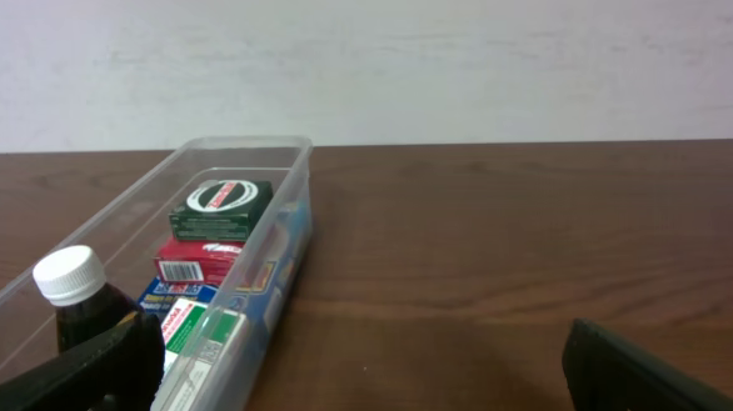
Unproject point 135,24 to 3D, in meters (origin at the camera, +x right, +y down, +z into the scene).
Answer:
(-0.319, -0.251, 0.551)

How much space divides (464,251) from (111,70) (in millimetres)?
565

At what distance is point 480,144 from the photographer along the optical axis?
596mm

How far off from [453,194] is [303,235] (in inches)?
7.58

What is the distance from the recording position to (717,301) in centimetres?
31.8

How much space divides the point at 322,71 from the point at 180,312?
399mm

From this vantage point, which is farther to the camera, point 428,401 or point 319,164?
point 319,164

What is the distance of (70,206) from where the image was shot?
501 mm

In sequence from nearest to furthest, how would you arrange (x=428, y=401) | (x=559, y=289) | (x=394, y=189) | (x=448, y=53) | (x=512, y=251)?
(x=428, y=401) < (x=559, y=289) < (x=512, y=251) < (x=394, y=189) < (x=448, y=53)

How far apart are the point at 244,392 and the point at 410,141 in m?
0.43

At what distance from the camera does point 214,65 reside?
57.0 centimetres

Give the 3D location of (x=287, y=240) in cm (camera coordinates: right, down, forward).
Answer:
(-6.6, 2.9, 33.4)

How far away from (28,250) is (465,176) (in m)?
0.50

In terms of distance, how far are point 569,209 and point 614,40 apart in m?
0.24

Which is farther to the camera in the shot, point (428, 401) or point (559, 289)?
point (559, 289)

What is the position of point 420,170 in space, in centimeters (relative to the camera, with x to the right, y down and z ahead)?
(7.1, -4.6, 53.6)

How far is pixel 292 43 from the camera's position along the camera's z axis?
1.786ft

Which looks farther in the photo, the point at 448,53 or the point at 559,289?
the point at 448,53

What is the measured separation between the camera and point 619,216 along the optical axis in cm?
42.3

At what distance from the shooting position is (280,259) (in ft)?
1.05

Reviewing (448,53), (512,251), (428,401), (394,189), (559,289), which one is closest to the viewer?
(428,401)

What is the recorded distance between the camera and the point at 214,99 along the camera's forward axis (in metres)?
0.59

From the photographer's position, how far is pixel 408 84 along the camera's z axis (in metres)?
0.56
